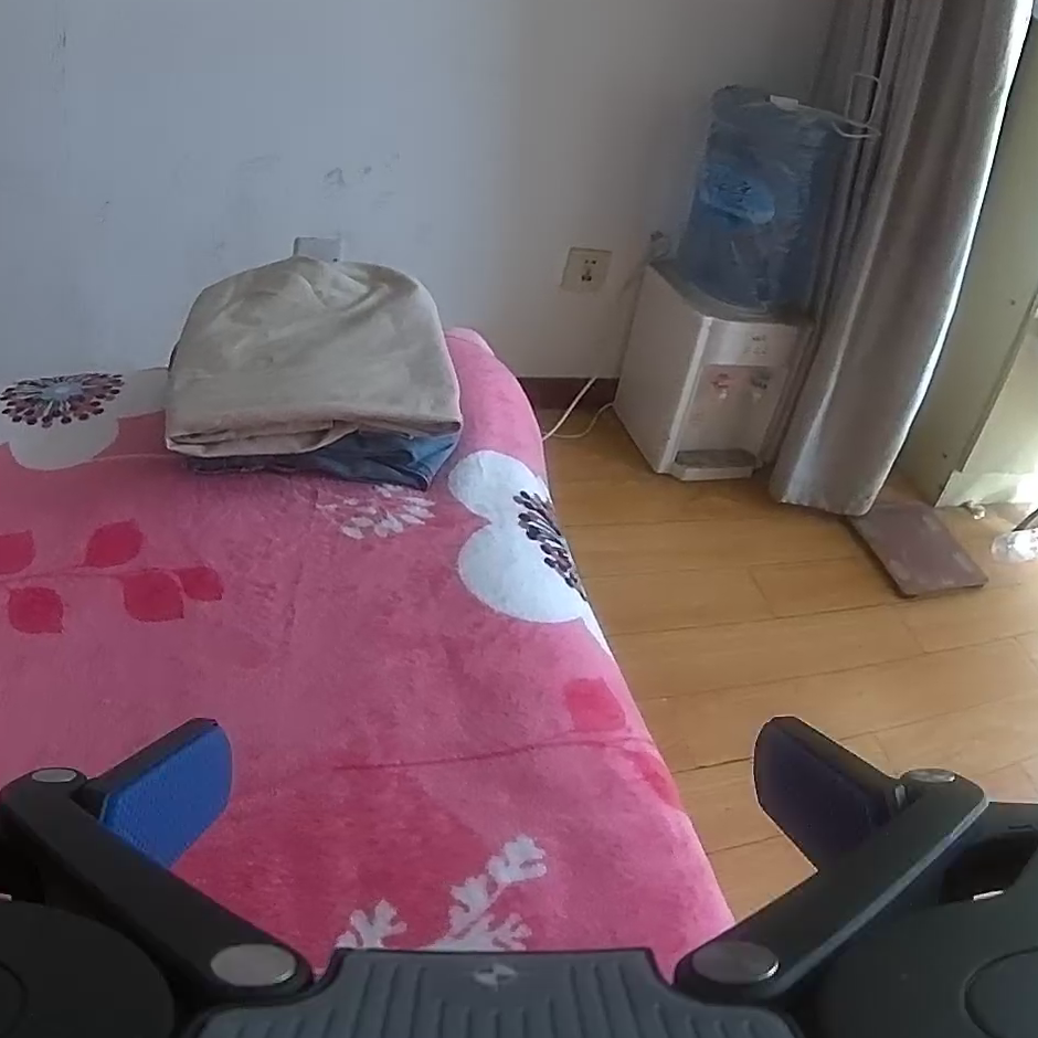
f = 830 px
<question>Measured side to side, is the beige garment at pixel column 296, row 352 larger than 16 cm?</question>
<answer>Yes.</answer>
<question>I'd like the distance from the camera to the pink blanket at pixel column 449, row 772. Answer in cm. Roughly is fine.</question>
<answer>Approximately 46 cm.</answer>
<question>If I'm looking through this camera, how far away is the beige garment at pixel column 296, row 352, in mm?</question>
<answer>Approximately 618 mm.</answer>
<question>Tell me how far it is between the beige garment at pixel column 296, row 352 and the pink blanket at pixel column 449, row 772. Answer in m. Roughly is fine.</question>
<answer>Approximately 0.34 m.</answer>
